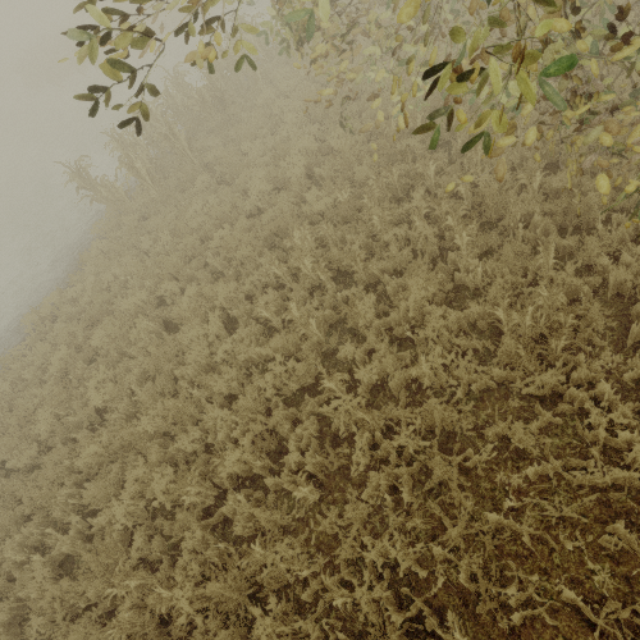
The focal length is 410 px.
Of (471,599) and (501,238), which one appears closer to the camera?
(471,599)

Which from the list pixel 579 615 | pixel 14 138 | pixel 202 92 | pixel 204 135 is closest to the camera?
pixel 579 615

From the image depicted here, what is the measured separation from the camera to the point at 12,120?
3082 centimetres

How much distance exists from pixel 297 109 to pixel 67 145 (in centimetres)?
1589

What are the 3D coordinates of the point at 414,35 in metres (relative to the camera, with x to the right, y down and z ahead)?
(1.31, -3.96, 5.56)

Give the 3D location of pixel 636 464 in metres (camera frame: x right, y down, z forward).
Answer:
(3.14, 1.42, 4.15)

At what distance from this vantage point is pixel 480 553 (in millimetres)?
4351

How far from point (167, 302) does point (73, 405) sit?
8.93 feet

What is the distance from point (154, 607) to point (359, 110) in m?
10.5

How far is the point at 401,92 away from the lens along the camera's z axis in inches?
217

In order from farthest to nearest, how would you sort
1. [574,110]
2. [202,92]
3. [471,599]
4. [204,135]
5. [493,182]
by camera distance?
[204,135], [202,92], [493,182], [471,599], [574,110]

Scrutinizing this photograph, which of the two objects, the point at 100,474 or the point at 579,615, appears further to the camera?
the point at 100,474

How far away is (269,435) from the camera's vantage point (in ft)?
19.5

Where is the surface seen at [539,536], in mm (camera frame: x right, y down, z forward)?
(2261, 2228, 4329)

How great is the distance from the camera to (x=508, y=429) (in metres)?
4.67

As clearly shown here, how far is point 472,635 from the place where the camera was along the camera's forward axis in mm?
4143

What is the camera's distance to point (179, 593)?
189 inches

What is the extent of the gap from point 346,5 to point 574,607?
817cm

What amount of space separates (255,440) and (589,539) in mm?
3948

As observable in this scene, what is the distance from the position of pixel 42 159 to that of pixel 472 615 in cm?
2592

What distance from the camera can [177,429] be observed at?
6574mm

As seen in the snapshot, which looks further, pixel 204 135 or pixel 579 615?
pixel 204 135

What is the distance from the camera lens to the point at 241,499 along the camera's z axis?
5.52 metres
